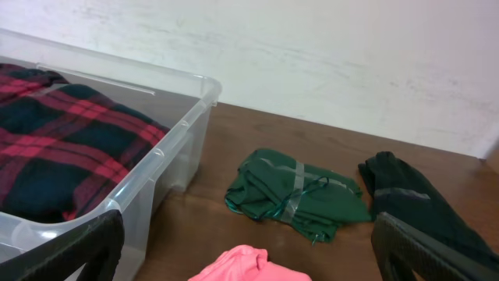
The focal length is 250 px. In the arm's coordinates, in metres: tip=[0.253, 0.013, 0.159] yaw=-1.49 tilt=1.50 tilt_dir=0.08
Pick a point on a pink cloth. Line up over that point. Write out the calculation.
Pink cloth: pixel (242, 264)
Going straight down, the gripper lands: below the picture
Offset right in the picture: about 0.013 m
Offset up in the picture: about 0.081 m
Picture right, in the arm's axes = (cos(yaw), sin(yaw)) = (cos(-1.49), sin(-1.49)) = (0.081, -0.997)
Picture up, in the arm's axes = (-sin(yaw), cos(yaw)) = (0.997, 0.081)
Move = offset right * picture right + offset up * picture up = 0.013 * (0.081, -0.997) + 0.081 * (0.997, 0.081) = (0.082, -0.006) m
Target = tip + move = (0.253, 0.013) + (0.082, -0.006) = (0.335, 0.007) m
Distance to move = sqrt(0.082^2 + (-0.006)^2) = 0.082 m
Lined up before the move (within 0.02 m)? 0.082 >= 0.02, so no
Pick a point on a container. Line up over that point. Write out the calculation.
Container: pixel (174, 94)
Going straight down, the gripper lands: below the picture
Offset right in the picture: about -0.100 m
Offset up in the picture: about 0.276 m
Picture right, in the arm's axes = (cos(yaw), sin(yaw)) = (cos(-1.49), sin(-1.49)) = (0.081, -0.997)
Picture up, in the arm's axes = (-sin(yaw), cos(yaw)) = (0.997, 0.081)
Move = offset right * picture right + offset up * picture up = -0.100 * (0.081, -0.997) + 0.276 * (0.997, 0.081) = (0.267, 0.122) m
Target = tip + move = (0.253, 0.013) + (0.267, 0.122) = (0.520, 0.135) m
Distance to move = sqrt(0.267^2 + 0.122^2) = 0.294 m
Lined up before the move (within 0.02 m)? 0.294 >= 0.02, so no
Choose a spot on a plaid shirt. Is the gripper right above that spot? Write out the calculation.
Plaid shirt: pixel (76, 139)
Going straight down, the gripper lands: below the picture
Offset right in the picture: about -0.156 m
Offset up in the picture: about 0.140 m
Picture right, in the arm's axes = (cos(yaw), sin(yaw)) = (cos(-1.49), sin(-1.49)) = (0.081, -0.997)
Picture up, in the arm's axes = (-sin(yaw), cos(yaw)) = (0.997, 0.081)
Move = offset right * picture right + offset up * picture up = -0.156 * (0.081, -0.997) + 0.140 * (0.997, 0.081) = (0.127, 0.167) m
Target = tip + move = (0.253, 0.013) + (0.127, 0.167) = (0.380, 0.180) m
Distance to move = sqrt(0.127^2 + 0.167^2) = 0.210 m
Lined up (within 0.02 m)? 0.210 >= 0.02, so no
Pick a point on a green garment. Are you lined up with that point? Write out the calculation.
Green garment: pixel (262, 191)
Going straight down, the gripper lands: below the picture
Offset right in the picture: about 0.035 m
Offset up in the picture: about 0.179 m
Picture right, in the arm's axes = (cos(yaw), sin(yaw)) = (cos(-1.49), sin(-1.49)) = (0.081, -0.997)
Picture up, in the arm's axes = (-sin(yaw), cos(yaw)) = (0.997, 0.081)
Move = offset right * picture right + offset up * picture up = 0.035 * (0.081, -0.997) + 0.179 * (0.997, 0.081) = (0.181, -0.020) m
Target = tip + move = (0.253, 0.013) + (0.181, -0.020) = (0.434, -0.007) m
Distance to move = sqrt(0.181^2 + (-0.020)^2) = 0.182 m
Lined up (within 0.02 m)? 0.182 >= 0.02, so no
